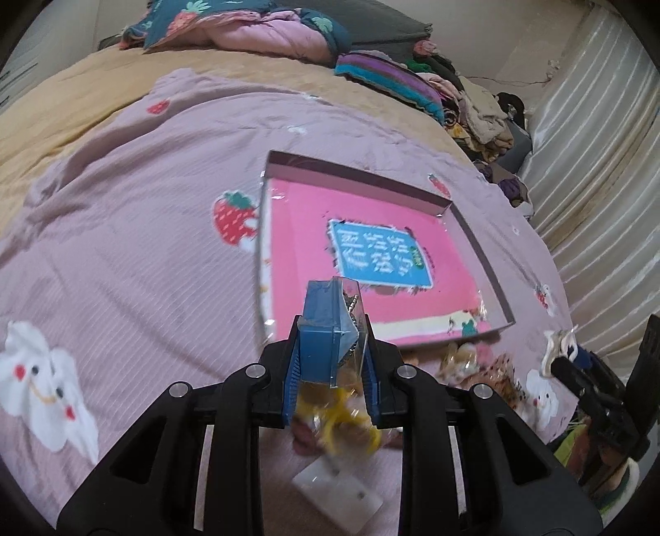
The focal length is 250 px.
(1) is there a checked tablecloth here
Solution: No.
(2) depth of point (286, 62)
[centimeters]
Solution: 81.6cm.
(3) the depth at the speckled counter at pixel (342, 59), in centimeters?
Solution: I can't answer that: there isn't a speckled counter in the photo.
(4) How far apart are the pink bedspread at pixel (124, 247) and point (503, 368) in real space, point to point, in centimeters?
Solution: 40.1cm.
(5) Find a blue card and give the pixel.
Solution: (325, 330)
